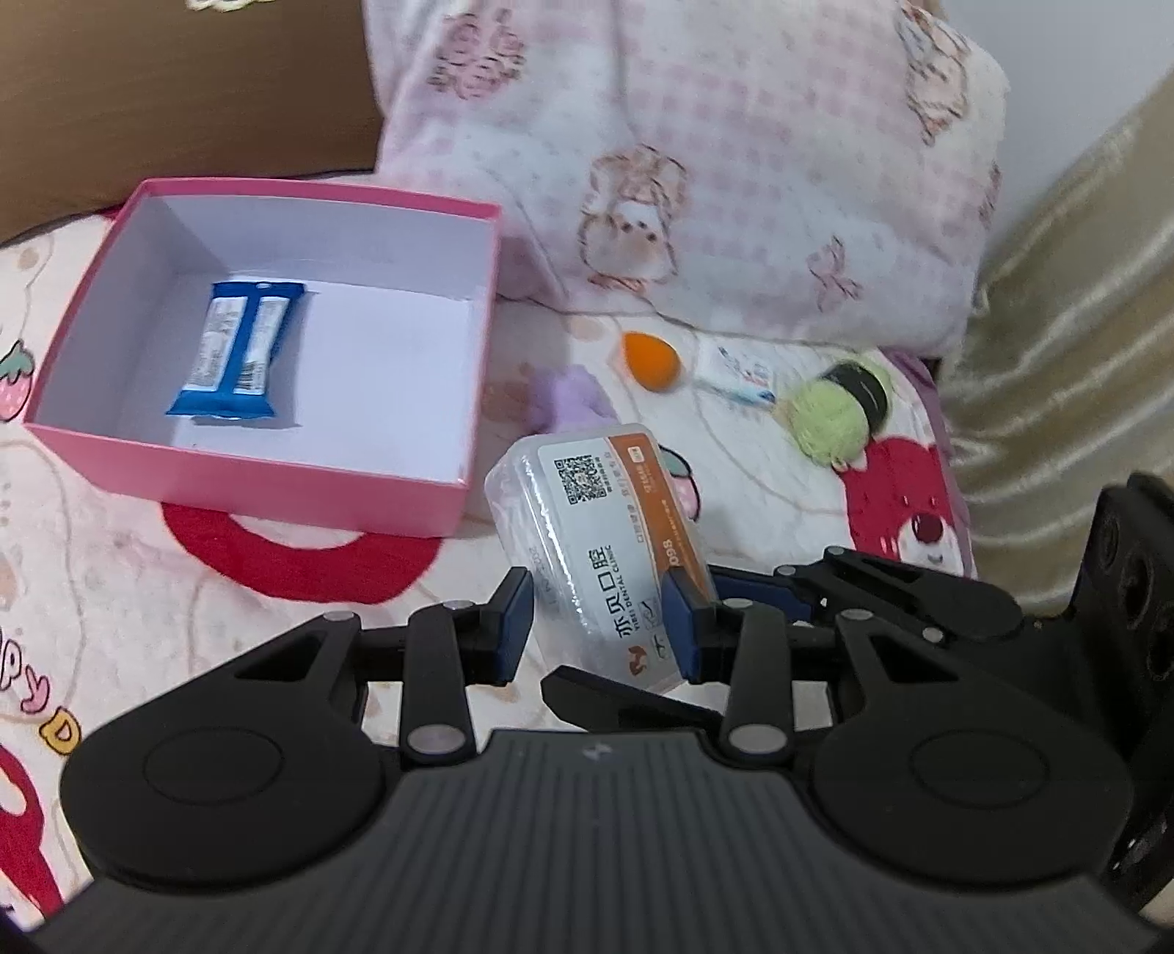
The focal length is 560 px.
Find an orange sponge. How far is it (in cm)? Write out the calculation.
Pixel: (649, 360)
Opposite edges: (623, 333), (675, 385)
Size in pixels = √((675 - 623)² + (385 - 333)²) = 74 px
Actual size ≈ 6.4 cm
Distance from the camera = focal length · actual size / size in pixels = 560 · 6.4 / 74 = 48.4 cm
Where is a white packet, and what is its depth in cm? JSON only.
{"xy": [733, 367], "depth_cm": 51.2}
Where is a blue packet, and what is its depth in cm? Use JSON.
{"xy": [234, 351], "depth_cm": 35.9}
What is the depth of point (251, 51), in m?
0.289
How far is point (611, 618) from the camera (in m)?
0.164
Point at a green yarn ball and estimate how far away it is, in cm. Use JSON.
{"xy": [837, 411], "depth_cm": 48.2}
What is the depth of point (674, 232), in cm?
42.9
